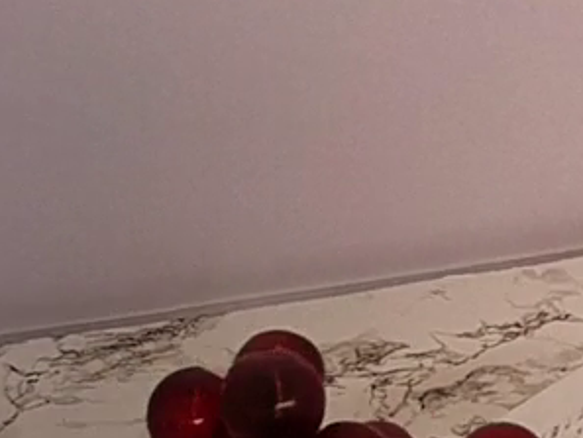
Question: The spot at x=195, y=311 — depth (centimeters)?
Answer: Roughly 50.9 cm

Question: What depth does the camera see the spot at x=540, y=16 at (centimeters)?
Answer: Roughly 45.5 cm

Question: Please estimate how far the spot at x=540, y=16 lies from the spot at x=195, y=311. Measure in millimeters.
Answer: Roughly 346 mm

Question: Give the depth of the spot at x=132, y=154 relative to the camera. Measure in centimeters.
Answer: Roughly 43.9 cm

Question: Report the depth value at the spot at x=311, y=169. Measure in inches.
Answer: Roughly 18.8 in

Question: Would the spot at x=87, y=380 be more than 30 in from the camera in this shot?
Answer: No

